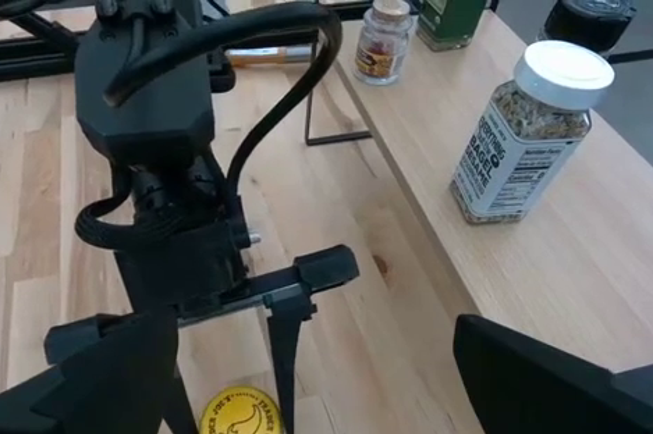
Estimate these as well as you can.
In the camera image, which side of the white lid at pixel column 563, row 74 is the hand on: right or left?
left
What's the horizontal direction, as seen in this image, that the white-lidded spice jar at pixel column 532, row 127 should be moved to line up with the gripper?
left
Advancing 6 centimetres: do the gripper fingertips stop short of the white-lidded spice jar? True or false?
true
